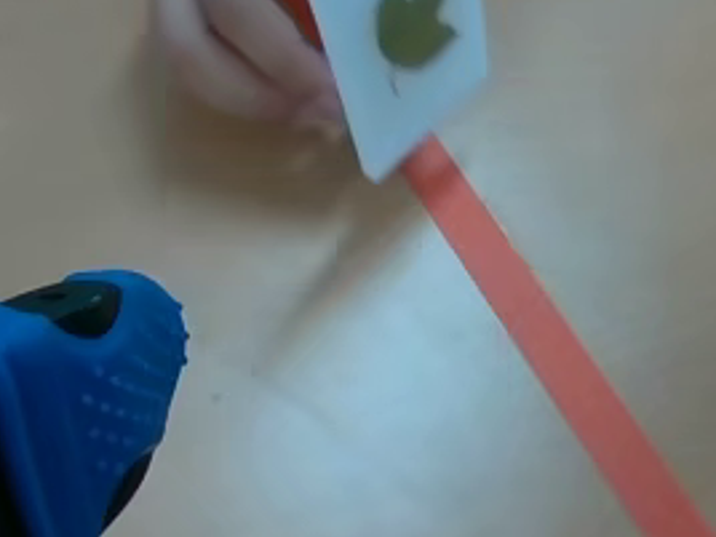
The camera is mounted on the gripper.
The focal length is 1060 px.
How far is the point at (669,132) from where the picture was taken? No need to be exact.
Its depth is about 38 cm.
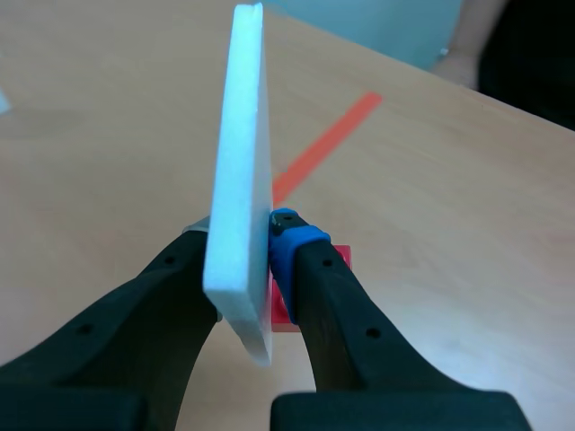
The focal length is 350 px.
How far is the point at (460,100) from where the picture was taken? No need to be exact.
Its depth is about 45 cm.
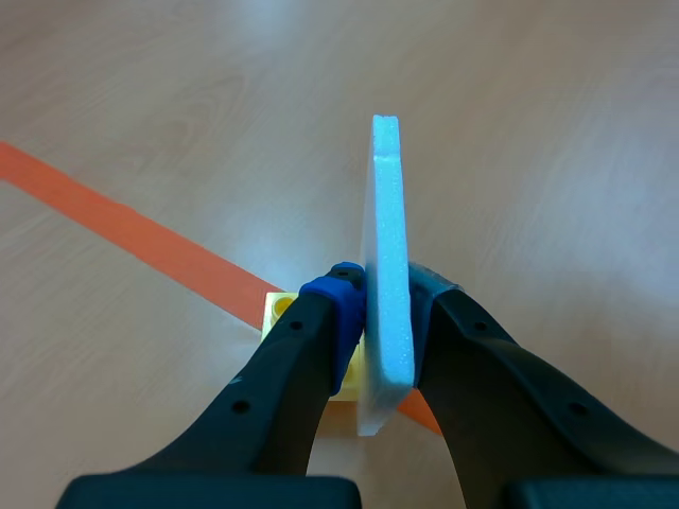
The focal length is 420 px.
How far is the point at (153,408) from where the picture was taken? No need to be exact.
Its depth is about 15 cm.
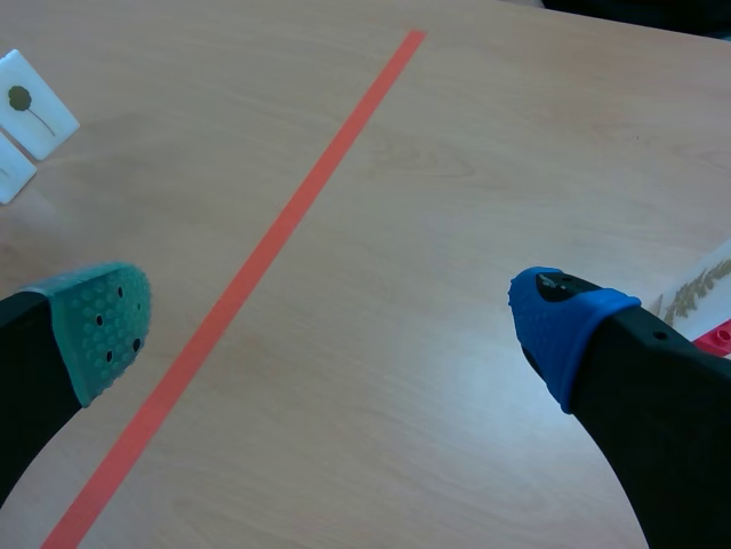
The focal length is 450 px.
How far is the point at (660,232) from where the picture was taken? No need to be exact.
Its depth is about 37 cm.
